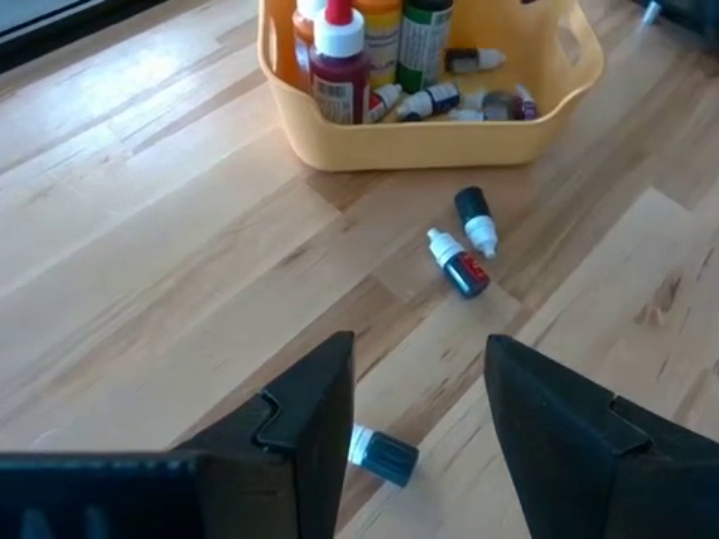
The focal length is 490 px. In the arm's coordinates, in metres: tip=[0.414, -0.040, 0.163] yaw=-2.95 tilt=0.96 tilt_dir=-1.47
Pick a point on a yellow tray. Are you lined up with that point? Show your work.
Yellow tray: at (505, 24)
Spot straight below the gripper: (365, 490)
Gap right in the image ≈ 0.096 m
Gap up in the image ≈ 0.328 m
Image right, in the arm's axes = (cos(yaw), sin(yaw)) = (cos(-2.95), sin(-2.95)) = (-0.982, -0.190)
Image up, in the arm's axes = (-sin(yaw), cos(yaw)) = (0.190, -0.982)
Move = gap right · image right + gap up · image up = 0.096 · (-0.982, -0.190) + 0.328 · (0.190, -0.982) = (-0.032, -0.340) m
Goal = tip + move = (0.414, -0.040) + (-0.032, -0.340) = (0.382, -0.380) m
Length of the move = √((-0.032)² + (-0.340)²) = 0.342 m
Lined up (within 0.02 m)? 0.342 ≥ 0.02, so no
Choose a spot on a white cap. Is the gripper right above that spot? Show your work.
White cap: at (339, 38)
Spot straight below the gripper: (365, 490)
Gap right in the image ≈ -0.030 m
Gap up in the image ≈ 0.209 m
Image right, in the arm's axes = (cos(yaw), sin(yaw)) = (cos(-2.95), sin(-2.95)) = (-0.982, -0.190)
Image up, in the arm's axes = (-sin(yaw), cos(yaw)) = (0.190, -0.982)
Move = gap right · image right + gap up · image up = -0.030 · (-0.982, -0.190) + 0.209 · (0.190, -0.982) = (0.069, -0.200) m
Goal = tip + move = (0.414, -0.040) + (0.069, -0.200) = (0.483, -0.240) m
Length of the move = √(0.069² + (-0.200)²) = 0.212 m
Lined up (within 0.02 m)? 0.212 ≥ 0.02, so no
